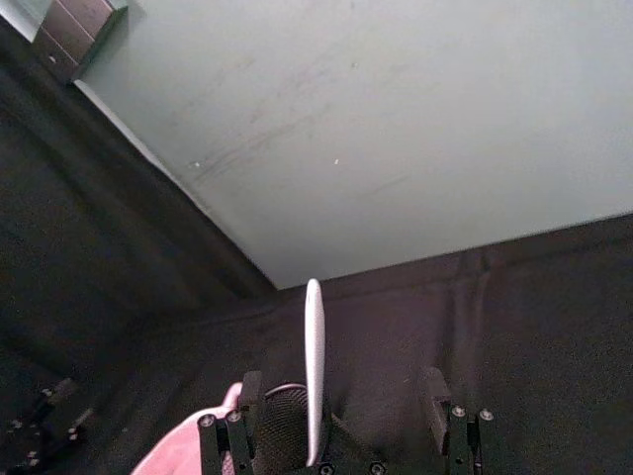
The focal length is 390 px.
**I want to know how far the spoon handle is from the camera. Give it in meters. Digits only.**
0.210

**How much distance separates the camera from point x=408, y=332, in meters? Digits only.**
0.386

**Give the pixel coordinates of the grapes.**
No grapes in this image

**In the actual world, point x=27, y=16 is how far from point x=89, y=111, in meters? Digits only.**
0.192

